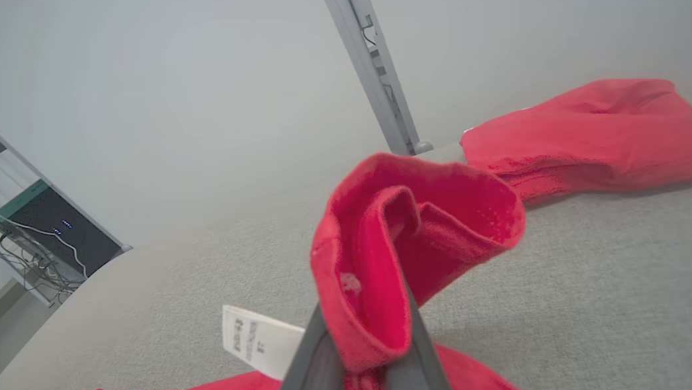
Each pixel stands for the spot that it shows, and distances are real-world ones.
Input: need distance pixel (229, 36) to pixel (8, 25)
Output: 473mm
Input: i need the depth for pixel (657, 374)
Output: 134mm
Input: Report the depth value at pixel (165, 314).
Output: 365mm
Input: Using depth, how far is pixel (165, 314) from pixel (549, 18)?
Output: 697mm
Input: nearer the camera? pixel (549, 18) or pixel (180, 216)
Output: pixel (549, 18)
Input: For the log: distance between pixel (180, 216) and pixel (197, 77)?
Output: 417mm
